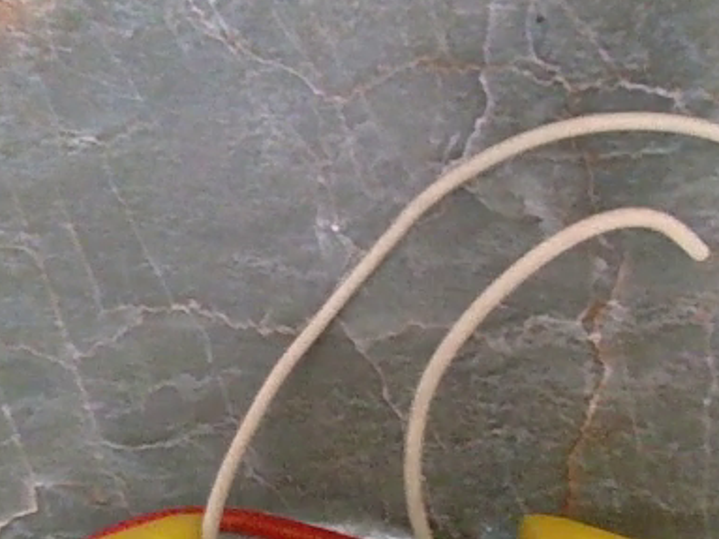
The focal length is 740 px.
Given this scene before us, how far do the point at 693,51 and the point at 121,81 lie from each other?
2.69 inches

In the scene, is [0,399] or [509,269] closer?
[509,269]

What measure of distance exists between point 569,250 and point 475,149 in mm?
16

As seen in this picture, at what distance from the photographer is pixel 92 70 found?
3.75 inches

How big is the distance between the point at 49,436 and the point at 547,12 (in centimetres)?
9.1

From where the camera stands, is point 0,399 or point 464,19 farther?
point 0,399

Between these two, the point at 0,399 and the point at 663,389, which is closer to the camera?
the point at 663,389

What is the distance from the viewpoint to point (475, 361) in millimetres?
90

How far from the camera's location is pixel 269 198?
0.093 metres

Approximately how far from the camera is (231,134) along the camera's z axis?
92 millimetres

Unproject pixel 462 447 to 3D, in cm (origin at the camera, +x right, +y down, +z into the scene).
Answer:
(1.3, 2.3, 9.3)

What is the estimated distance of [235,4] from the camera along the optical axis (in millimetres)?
89

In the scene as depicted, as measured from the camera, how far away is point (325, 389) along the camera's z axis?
0.316ft

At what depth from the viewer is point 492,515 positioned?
0.094 m

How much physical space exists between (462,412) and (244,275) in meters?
0.033

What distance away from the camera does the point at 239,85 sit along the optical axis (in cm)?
9.1

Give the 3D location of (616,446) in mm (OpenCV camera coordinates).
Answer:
(31, 21, 88)

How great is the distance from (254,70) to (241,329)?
0.109 ft

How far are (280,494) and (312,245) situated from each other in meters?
0.036

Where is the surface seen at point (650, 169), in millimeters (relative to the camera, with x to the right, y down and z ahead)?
(32, -11, 81)

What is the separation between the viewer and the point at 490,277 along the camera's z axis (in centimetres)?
8.8
